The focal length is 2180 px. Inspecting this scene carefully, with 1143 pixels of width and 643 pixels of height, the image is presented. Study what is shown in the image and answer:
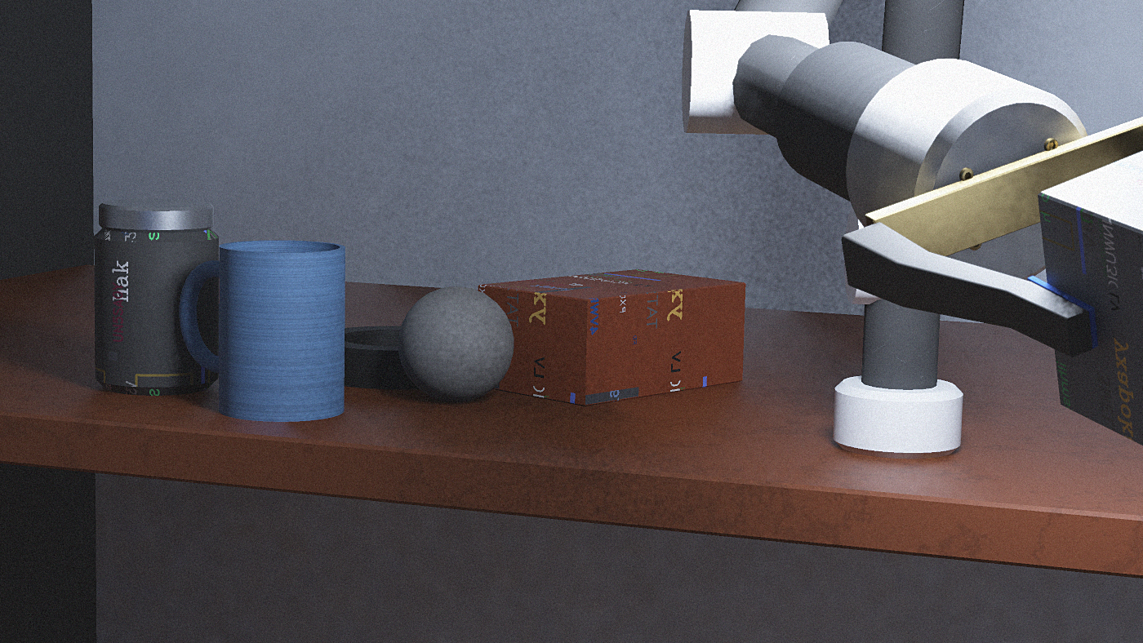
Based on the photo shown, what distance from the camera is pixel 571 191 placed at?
1.82 m

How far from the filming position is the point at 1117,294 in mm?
635

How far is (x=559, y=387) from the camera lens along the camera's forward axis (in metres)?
1.29

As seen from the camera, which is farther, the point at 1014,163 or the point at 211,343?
the point at 211,343

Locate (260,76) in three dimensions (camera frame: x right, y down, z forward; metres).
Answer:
(-0.271, -0.214, 1.901)

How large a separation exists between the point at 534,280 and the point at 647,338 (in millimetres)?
92

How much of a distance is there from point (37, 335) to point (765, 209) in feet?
1.94

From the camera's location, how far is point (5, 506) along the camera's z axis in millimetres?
1860

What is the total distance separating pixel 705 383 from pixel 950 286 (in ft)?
2.24

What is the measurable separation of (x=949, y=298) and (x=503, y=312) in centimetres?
61.7

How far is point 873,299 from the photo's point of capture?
1.15 m

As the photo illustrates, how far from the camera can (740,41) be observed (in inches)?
35.15

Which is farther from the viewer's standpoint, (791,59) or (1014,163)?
(791,59)

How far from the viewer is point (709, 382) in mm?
1363

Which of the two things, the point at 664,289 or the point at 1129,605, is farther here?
the point at 1129,605

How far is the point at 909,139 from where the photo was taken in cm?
74.6

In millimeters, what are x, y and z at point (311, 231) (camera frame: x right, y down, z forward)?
(-227, -79, 1902)
